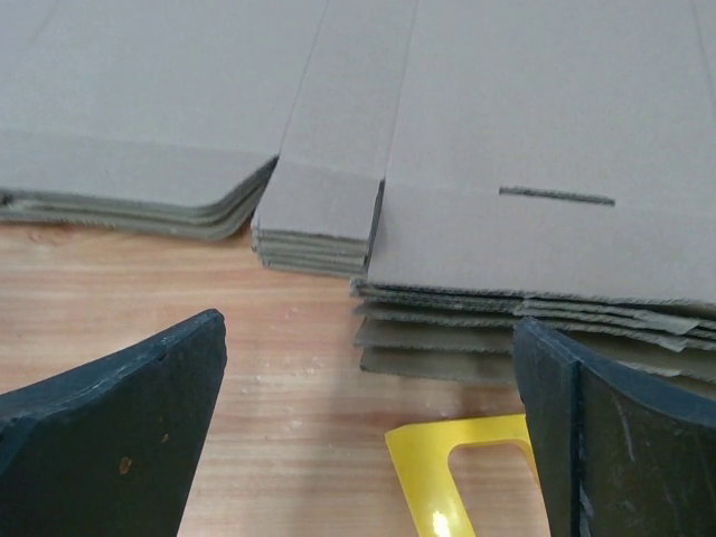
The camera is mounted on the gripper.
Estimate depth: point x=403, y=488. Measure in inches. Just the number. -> 7.3
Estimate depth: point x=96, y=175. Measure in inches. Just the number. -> 9.8
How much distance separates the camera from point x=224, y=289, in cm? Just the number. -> 24.6
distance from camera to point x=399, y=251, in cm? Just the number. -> 22.5
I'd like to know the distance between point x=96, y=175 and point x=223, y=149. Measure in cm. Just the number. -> 6.3
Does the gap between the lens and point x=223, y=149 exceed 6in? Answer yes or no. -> Yes.
